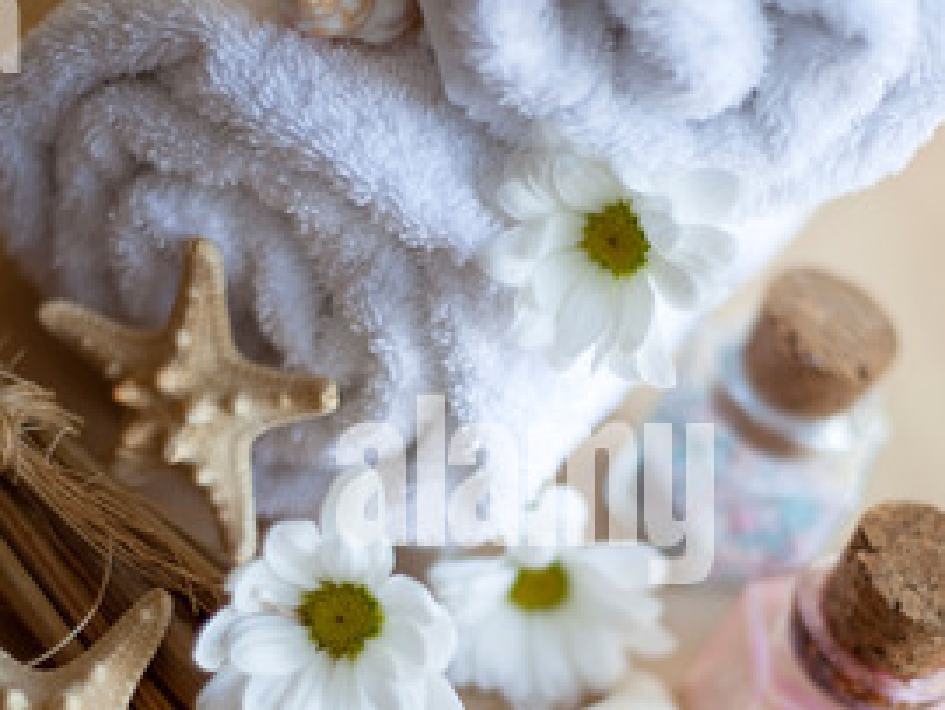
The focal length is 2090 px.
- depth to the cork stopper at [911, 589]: 36 centimeters.
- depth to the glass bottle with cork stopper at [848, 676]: 38 centimeters.
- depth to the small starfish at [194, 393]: 36 centimeters.
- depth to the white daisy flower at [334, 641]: 35 centimeters.
